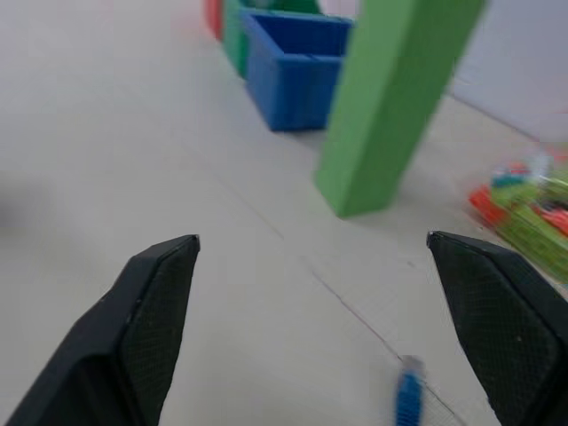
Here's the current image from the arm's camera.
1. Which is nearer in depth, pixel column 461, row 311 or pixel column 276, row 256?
pixel column 461, row 311
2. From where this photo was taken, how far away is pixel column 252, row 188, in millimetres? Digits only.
297
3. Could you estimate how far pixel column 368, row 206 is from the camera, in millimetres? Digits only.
292
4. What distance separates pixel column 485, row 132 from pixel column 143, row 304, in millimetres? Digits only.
515
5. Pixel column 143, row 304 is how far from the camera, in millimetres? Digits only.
64
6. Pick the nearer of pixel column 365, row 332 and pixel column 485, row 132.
pixel column 365, row 332
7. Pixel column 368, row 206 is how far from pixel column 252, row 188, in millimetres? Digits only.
98
